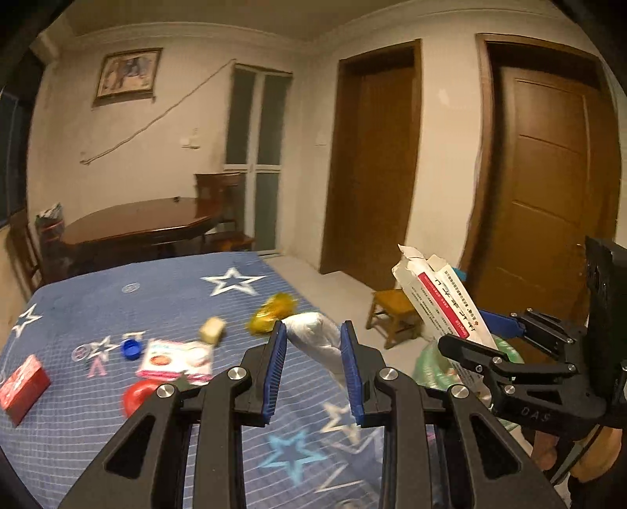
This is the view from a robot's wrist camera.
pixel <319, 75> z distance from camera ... 2.17m
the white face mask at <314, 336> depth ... 0.12m
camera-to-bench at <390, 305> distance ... 1.61m
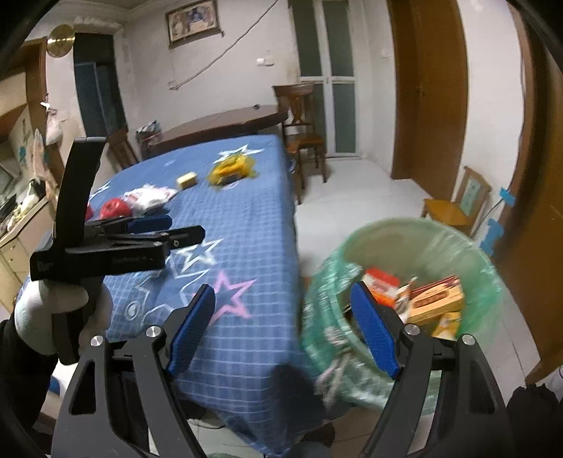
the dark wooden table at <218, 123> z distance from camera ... 1.22m
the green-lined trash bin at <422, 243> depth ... 0.28m
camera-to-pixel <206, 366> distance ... 0.16m
